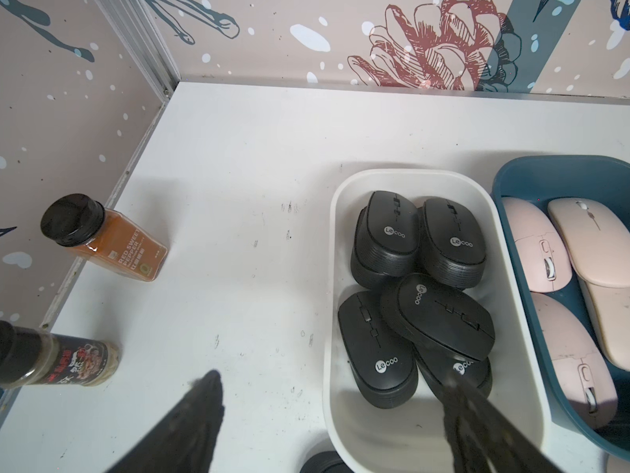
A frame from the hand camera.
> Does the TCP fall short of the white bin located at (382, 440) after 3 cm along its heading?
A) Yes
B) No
A) Yes
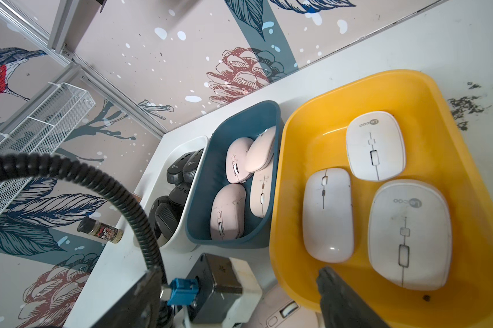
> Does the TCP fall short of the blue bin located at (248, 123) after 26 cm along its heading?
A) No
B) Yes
B) Yes
